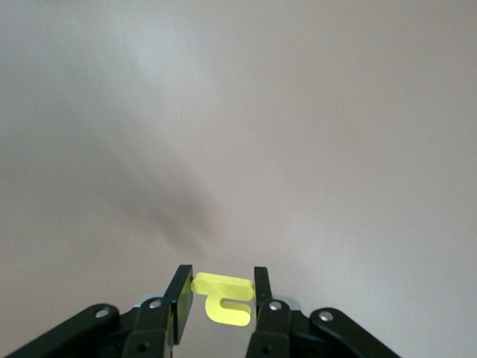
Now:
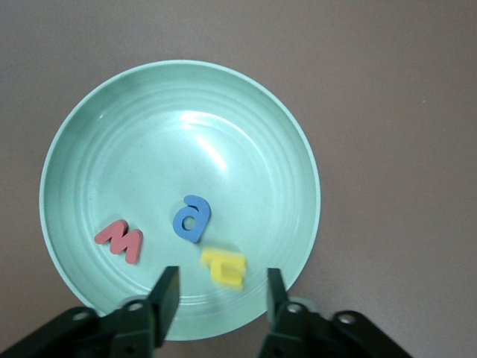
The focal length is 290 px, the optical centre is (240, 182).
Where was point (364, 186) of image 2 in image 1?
out of view
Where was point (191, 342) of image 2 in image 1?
out of view
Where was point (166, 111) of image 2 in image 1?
out of view
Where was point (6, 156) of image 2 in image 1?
out of view
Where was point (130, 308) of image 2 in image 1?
on the gripper
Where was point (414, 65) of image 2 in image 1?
out of view
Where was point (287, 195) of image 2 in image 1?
out of view
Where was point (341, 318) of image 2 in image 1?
on the gripper
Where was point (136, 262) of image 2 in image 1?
out of view
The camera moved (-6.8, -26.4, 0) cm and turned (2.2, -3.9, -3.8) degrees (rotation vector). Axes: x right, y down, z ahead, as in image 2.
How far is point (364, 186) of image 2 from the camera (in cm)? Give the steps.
Match in image 1: out of view, so can't triangulate
Depth ≈ 23.4 cm
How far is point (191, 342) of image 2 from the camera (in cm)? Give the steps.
Match in image 1: out of view, so can't triangulate
Depth ≈ 22.8 cm
